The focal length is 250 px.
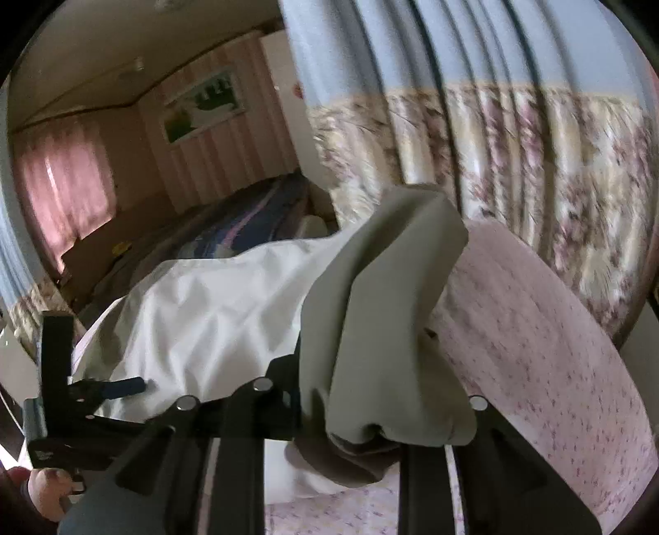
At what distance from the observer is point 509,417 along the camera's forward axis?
0.416 ft

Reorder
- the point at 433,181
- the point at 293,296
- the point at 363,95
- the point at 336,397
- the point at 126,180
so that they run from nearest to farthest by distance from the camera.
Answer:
1. the point at 336,397
2. the point at 293,296
3. the point at 363,95
4. the point at 433,181
5. the point at 126,180

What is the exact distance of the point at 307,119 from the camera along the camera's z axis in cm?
213.5

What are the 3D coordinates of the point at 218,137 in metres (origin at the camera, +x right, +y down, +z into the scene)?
(-1.430, -1.712, 2.702)

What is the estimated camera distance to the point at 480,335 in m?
0.202

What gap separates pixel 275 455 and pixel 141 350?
0.219 metres

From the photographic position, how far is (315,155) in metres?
2.322

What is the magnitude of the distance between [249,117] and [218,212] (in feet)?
4.673

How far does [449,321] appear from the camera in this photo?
0.230 m

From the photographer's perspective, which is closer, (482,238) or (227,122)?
(482,238)

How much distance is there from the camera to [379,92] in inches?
12.77

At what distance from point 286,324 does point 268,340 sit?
0.022 m

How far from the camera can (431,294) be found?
6.8cm

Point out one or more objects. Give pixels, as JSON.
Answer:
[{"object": "pink floral bedsheet", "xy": [555, 350]}]

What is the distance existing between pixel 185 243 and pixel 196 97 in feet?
7.609

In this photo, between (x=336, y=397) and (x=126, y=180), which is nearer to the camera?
(x=336, y=397)

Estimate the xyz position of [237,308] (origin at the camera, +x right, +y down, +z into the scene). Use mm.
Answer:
(-101, 42, 261)

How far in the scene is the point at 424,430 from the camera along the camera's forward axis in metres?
0.049
